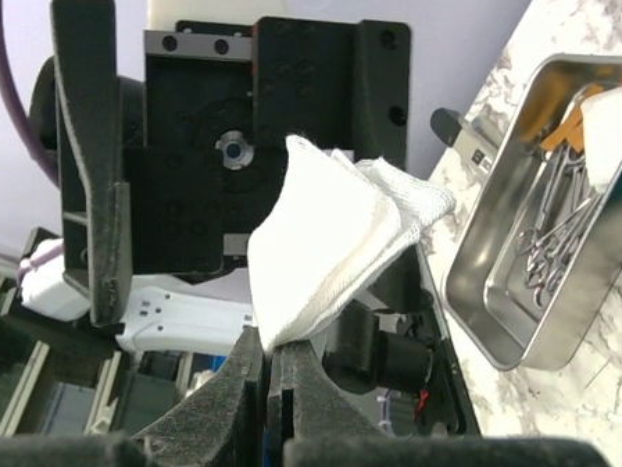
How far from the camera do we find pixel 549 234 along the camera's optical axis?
1.530 feet

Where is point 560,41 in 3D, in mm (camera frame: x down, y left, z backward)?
(-185, -240, -541)

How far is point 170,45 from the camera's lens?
0.212 m

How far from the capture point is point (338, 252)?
125 millimetres

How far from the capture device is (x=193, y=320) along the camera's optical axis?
0.522 meters

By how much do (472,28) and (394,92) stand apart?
0.523 m

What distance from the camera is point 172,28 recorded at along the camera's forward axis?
0.218 meters

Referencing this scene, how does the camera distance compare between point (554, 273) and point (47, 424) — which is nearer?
point (554, 273)

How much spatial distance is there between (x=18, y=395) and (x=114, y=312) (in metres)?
2.423

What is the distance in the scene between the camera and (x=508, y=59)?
628mm

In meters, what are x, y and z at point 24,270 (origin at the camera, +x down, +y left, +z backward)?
(0.032, 0.253, -0.473)

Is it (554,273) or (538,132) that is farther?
(538,132)

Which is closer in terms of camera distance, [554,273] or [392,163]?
[392,163]

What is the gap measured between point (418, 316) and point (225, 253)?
0.478 m

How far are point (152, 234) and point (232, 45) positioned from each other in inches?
3.11

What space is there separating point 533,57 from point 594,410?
36.7cm

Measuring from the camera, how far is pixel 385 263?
0.126 metres

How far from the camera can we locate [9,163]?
2.397 feet

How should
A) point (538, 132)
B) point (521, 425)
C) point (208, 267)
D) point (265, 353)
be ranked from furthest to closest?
1. point (538, 132)
2. point (521, 425)
3. point (208, 267)
4. point (265, 353)

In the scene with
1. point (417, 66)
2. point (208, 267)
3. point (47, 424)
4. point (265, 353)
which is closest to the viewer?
point (265, 353)

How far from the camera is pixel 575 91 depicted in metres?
0.481

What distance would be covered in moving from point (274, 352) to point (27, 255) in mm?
443

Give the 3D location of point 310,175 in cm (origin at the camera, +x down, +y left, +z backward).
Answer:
(-1.5, 0.0, -14.2)
